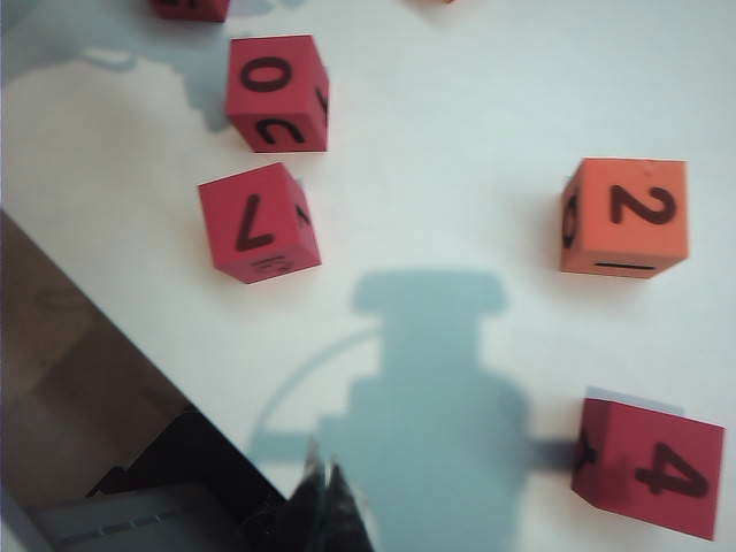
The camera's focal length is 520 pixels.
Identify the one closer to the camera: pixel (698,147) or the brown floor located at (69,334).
pixel (698,147)
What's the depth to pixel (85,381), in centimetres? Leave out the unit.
113.7
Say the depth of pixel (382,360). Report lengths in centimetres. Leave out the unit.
31.5
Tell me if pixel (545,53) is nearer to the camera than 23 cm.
no
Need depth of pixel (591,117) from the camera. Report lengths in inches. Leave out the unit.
13.0
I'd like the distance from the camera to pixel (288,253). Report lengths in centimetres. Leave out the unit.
29.6
